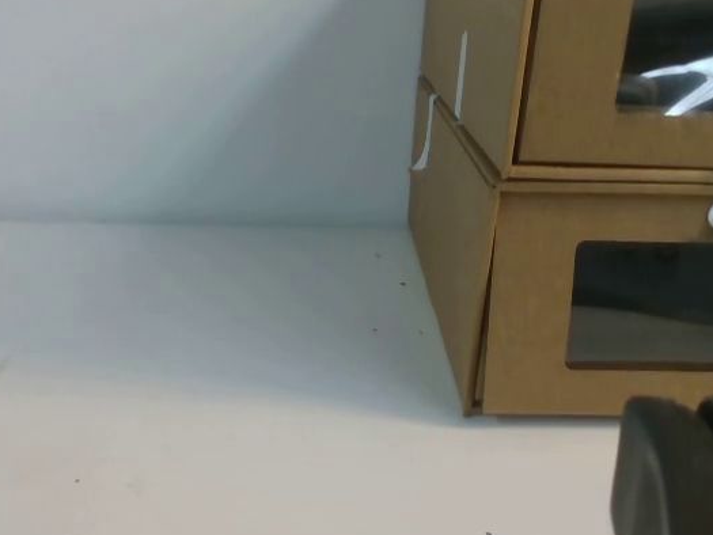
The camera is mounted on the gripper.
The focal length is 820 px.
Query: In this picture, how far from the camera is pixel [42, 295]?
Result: 23.6 inches
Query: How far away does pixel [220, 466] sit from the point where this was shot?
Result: 16.6 inches
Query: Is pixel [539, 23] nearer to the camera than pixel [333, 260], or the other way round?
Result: pixel [539, 23]
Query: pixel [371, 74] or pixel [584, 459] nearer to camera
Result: pixel [584, 459]
